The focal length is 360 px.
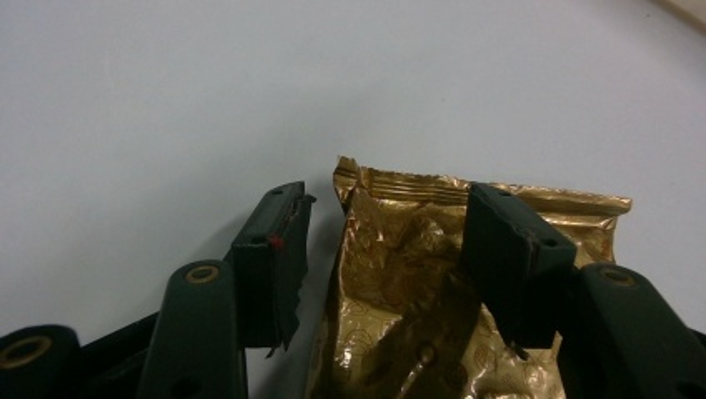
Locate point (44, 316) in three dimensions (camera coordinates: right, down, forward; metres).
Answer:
(-0.085, 0.032, 0.098)

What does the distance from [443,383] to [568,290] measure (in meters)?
0.030

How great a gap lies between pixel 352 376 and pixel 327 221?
0.059m

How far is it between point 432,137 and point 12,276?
0.139 metres

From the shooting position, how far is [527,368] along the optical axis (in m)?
0.074

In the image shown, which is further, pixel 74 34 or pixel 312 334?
pixel 74 34

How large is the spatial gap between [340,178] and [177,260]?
59 millimetres

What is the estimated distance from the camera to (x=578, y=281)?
6.4 centimetres

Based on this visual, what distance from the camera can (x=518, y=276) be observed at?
2.69 inches

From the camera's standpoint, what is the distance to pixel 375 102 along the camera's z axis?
5.59 inches

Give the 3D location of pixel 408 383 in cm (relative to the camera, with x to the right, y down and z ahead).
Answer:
(1.1, 3.5, 6.9)

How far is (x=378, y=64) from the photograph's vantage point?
0.492ft

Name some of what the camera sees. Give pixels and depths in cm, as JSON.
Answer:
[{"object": "bag", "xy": [408, 281], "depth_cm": 8.1}]

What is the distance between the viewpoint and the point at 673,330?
0.053 m

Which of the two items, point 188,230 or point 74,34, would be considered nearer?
point 188,230

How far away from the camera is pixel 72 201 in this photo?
11.1cm

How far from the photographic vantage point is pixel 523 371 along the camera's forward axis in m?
0.074

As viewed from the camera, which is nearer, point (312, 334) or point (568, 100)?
point (312, 334)
